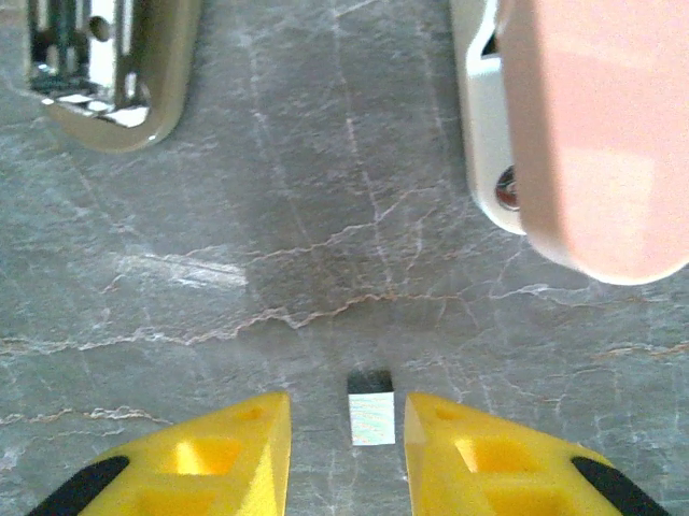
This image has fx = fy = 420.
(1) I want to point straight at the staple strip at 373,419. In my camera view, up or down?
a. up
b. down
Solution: b
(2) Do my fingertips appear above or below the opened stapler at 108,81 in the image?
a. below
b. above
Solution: a
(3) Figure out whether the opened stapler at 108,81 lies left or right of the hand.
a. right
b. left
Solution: b
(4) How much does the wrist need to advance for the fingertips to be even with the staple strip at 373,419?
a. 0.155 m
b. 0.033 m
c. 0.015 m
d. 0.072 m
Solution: c
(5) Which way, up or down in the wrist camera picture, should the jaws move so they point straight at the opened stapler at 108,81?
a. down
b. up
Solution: b
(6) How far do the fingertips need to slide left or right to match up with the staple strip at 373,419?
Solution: Right: 0.006 m.
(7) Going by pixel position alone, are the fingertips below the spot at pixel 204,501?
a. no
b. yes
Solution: a
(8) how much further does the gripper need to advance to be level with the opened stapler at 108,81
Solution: 0.010 m.
